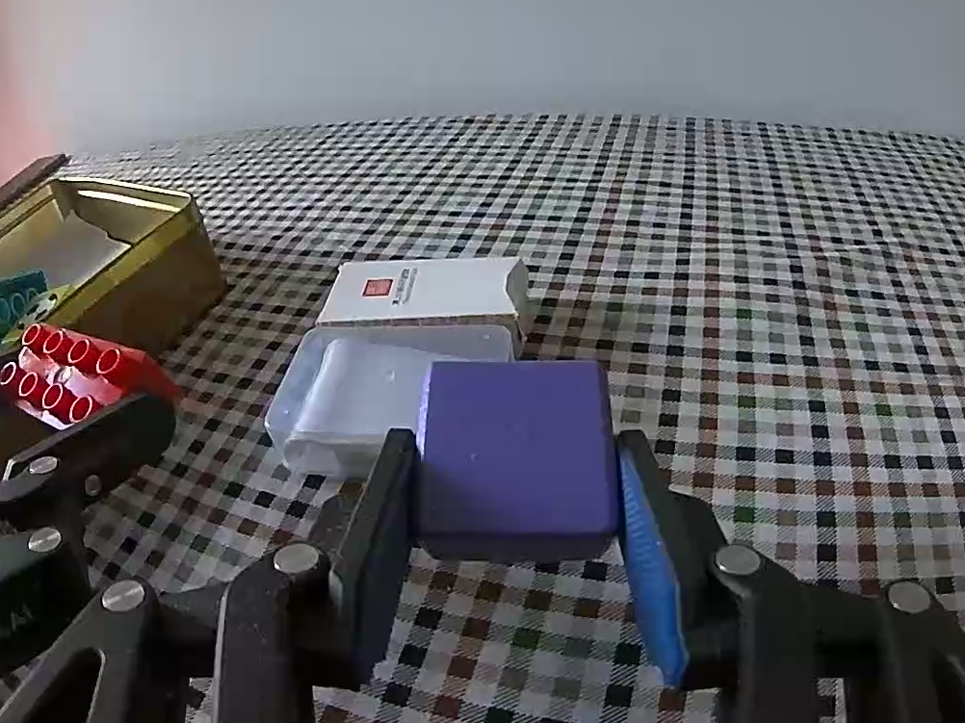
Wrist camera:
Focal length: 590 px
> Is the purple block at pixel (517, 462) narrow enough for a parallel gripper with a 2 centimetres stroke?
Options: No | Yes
No
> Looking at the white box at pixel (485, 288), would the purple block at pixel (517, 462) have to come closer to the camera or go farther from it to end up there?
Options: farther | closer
farther
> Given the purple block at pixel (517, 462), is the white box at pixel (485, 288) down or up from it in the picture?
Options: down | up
up
